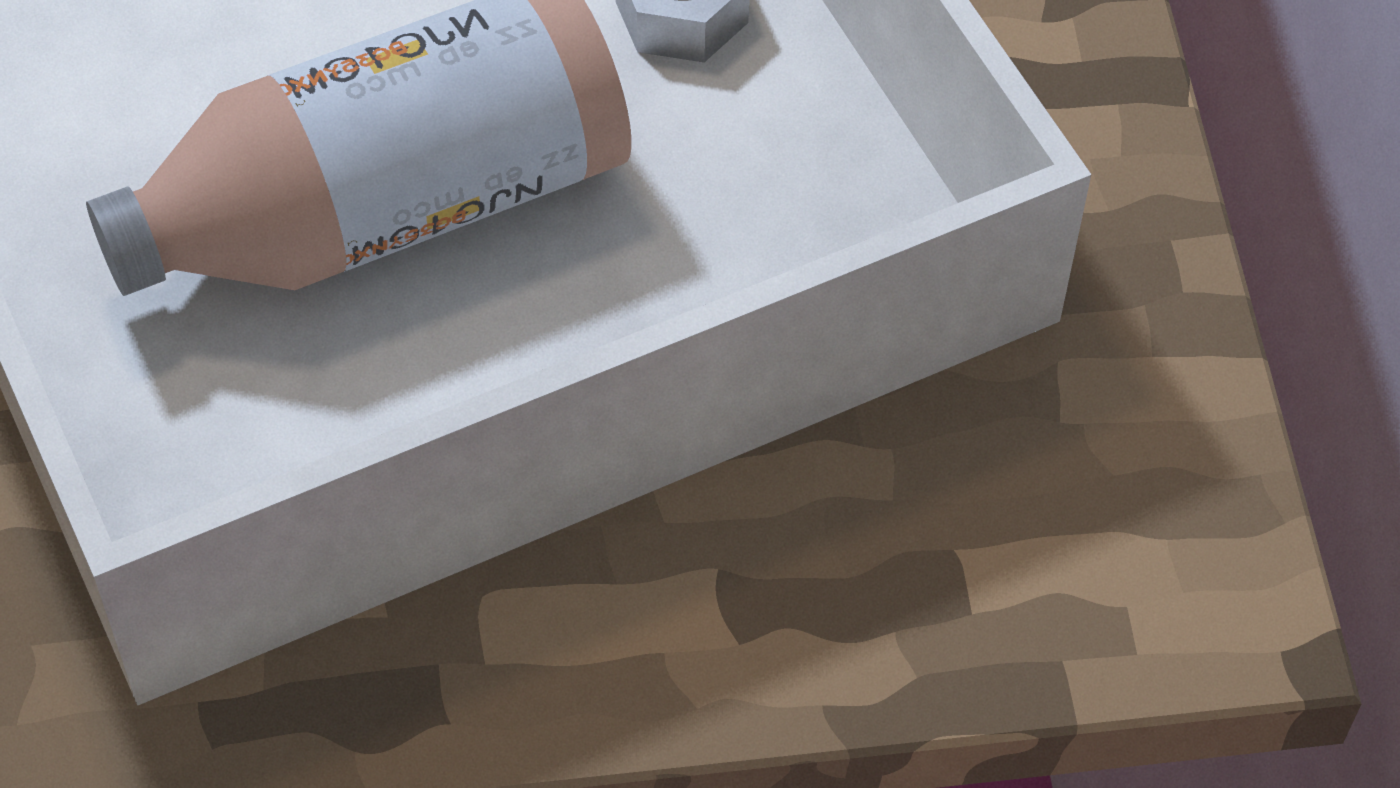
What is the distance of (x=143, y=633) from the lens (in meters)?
0.779

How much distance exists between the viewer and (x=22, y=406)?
77.3 centimetres

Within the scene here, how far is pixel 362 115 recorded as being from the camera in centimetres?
84.1

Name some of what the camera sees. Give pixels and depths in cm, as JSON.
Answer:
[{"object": "bottle", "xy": [376, 148], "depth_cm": 84.0}]

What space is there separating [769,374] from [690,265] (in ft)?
0.248

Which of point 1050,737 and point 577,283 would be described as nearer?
point 1050,737

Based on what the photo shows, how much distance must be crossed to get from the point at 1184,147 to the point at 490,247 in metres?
0.225

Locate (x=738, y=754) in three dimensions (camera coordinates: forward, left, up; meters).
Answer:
(0.803, -0.011, -0.101)

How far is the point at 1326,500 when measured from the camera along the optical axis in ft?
3.747

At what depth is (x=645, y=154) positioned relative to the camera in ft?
2.990

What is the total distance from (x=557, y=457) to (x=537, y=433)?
0.058ft

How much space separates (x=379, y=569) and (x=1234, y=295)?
279 mm

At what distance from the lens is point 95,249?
889 millimetres

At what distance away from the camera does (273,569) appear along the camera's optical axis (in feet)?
2.571

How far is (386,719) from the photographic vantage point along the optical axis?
807mm

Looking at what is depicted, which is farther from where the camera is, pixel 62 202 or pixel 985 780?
pixel 62 202

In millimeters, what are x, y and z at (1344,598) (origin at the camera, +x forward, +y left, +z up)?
(1131, -254, -80)

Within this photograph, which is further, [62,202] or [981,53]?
[62,202]
